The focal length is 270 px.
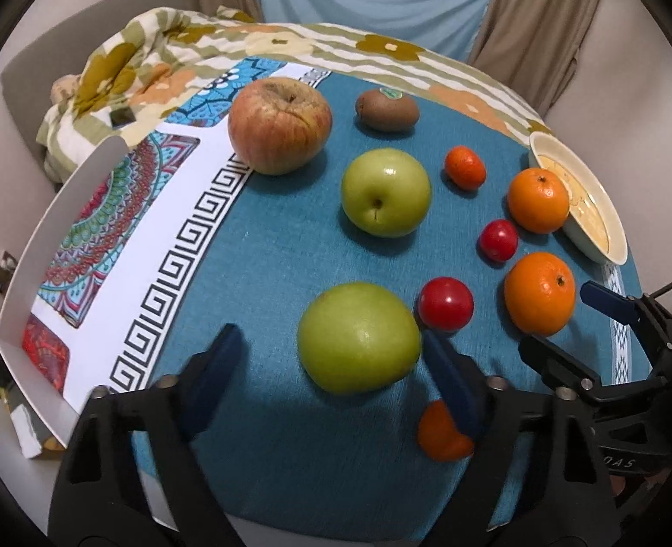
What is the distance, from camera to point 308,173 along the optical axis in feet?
0.606

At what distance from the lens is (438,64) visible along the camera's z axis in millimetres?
745

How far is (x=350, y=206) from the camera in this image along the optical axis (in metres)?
0.144

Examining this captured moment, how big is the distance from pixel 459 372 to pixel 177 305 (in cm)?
14.3

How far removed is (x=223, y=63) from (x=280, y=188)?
823 millimetres

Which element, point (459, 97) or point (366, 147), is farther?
point (459, 97)

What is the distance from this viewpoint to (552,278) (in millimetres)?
124

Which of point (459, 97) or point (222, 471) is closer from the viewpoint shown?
point (222, 471)

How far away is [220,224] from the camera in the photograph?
6.21 inches

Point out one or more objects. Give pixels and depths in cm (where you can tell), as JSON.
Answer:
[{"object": "red apple", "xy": [279, 124], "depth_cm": 13.0}, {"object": "white patterned tray", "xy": [76, 252]}, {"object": "kiwi", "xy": [387, 109], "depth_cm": 19.1}]

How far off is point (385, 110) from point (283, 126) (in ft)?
0.352

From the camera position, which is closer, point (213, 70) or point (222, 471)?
point (222, 471)

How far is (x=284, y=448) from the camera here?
0.359 feet

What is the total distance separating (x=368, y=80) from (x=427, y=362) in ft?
2.489

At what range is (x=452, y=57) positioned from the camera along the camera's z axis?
101.6 centimetres

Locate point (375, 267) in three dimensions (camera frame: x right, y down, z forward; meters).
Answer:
(0.024, -0.004, 0.159)

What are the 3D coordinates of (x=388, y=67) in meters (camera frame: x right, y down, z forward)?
(0.178, -0.676, 0.675)

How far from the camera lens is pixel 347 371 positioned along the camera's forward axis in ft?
0.303
